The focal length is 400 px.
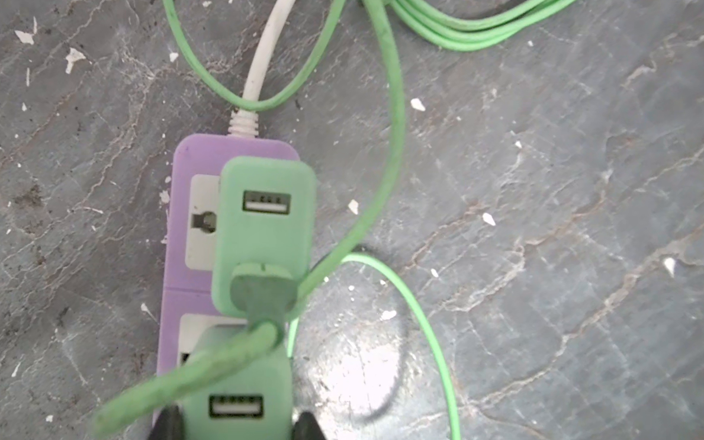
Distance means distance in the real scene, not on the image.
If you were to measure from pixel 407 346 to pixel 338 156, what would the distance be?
0.085m

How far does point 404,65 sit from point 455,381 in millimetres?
134

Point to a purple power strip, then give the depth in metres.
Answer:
(189, 160), 0.138 metres

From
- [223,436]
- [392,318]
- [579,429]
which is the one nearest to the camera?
[223,436]

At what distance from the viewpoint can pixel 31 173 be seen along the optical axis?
14.9 cm

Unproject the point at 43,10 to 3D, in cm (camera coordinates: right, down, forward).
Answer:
(-13.8, -8.9, 14.6)

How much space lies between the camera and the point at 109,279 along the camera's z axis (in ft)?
0.525

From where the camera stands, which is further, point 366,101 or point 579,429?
point 579,429

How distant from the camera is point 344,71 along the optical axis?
18.0 cm

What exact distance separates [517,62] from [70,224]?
211mm

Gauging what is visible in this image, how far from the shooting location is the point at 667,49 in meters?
0.212

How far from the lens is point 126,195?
0.160 meters

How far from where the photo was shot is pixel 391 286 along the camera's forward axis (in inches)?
7.50

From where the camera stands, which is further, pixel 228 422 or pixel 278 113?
pixel 278 113

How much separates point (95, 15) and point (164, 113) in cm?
5.3

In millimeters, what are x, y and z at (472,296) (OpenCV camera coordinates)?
(49, 31, 199)

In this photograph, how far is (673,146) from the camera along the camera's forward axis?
215 millimetres

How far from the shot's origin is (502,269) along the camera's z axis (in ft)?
0.661
